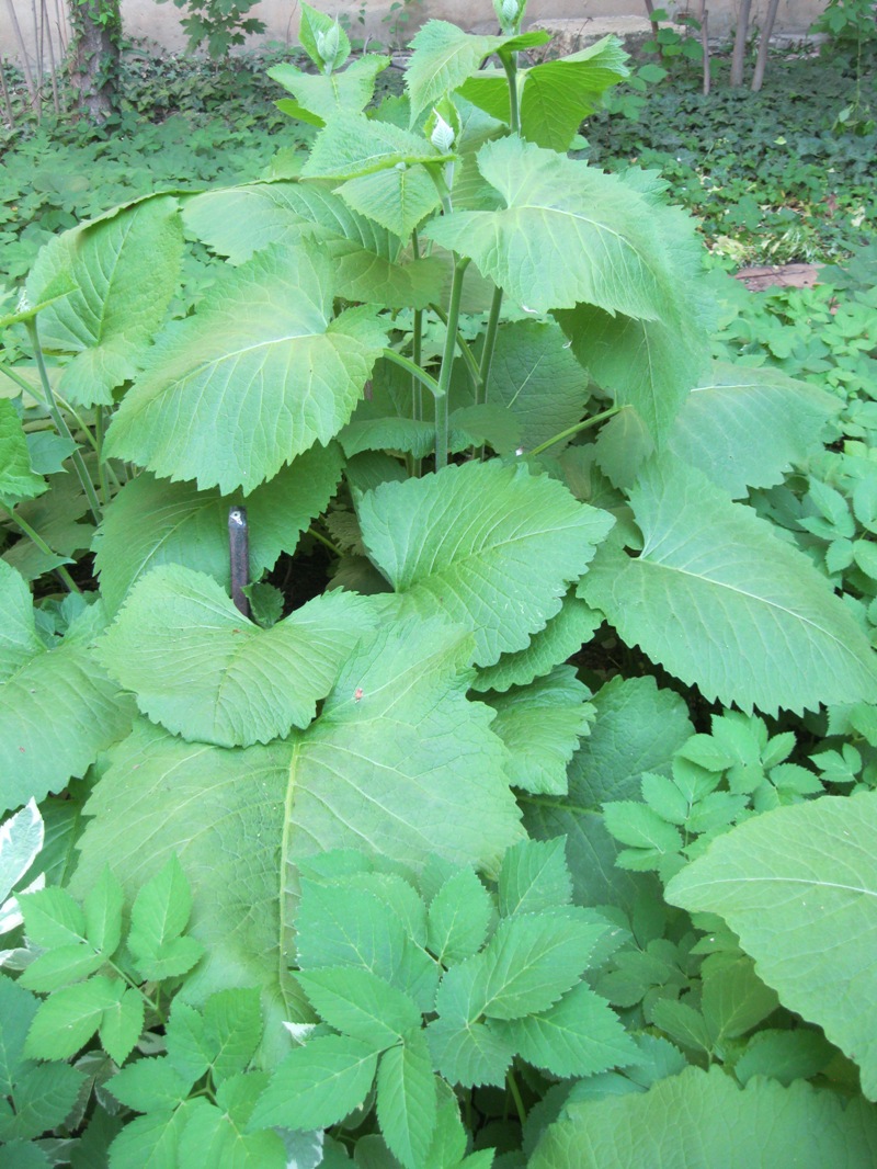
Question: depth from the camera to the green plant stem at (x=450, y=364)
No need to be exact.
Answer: 1.08 m

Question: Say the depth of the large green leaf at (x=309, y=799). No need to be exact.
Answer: 0.88 m

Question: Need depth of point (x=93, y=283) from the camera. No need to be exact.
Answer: 1.16 m

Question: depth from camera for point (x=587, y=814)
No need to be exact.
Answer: 0.97 m

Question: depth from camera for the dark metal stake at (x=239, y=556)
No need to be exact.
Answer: 1.05 m

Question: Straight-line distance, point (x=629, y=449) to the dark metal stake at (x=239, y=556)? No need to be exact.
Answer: 0.40 m

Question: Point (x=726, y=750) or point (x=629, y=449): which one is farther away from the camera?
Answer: Point (x=629, y=449)

